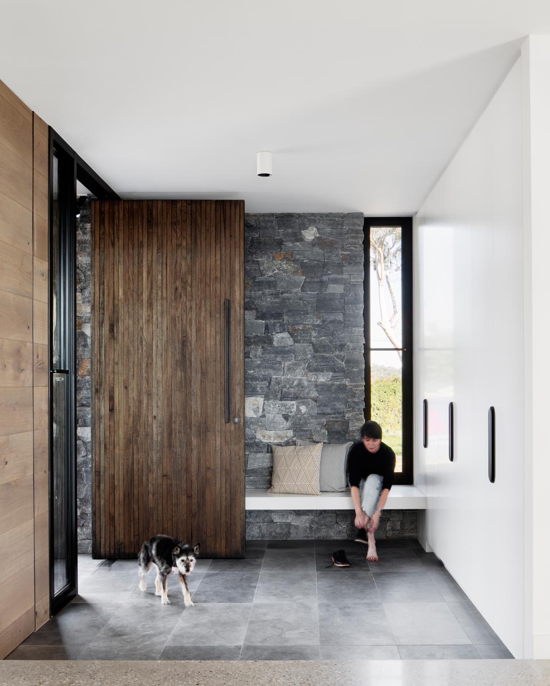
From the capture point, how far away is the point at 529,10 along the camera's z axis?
7.66 feet

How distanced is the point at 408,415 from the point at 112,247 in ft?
9.30

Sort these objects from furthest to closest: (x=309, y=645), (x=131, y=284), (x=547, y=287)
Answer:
(x=131, y=284)
(x=309, y=645)
(x=547, y=287)

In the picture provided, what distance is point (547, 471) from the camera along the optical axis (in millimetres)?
2441

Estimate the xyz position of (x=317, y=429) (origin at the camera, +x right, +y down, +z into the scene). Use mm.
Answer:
(357, 730, 5266)

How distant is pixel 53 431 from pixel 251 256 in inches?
96.9

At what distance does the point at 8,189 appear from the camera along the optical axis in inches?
115

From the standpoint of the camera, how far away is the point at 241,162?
405 centimetres

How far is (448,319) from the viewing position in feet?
13.1

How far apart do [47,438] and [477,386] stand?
7.54 ft

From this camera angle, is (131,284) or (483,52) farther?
(131,284)

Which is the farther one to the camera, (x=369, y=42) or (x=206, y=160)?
(x=206, y=160)

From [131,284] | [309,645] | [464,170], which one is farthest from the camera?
[131,284]

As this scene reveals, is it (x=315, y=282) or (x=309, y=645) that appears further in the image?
(x=315, y=282)

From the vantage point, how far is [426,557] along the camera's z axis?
4629 millimetres

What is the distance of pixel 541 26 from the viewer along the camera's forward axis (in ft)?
7.98

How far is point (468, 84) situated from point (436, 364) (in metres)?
2.03

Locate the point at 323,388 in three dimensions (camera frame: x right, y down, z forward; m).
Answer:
(0.41, 0.39, 5.27)

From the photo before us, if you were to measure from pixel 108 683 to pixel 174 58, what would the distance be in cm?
239

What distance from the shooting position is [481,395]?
3.22 metres

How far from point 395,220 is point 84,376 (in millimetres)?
2956

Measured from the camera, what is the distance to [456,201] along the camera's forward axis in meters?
3.82

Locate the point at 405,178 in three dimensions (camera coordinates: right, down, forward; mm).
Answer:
(919, -1155, 4387)
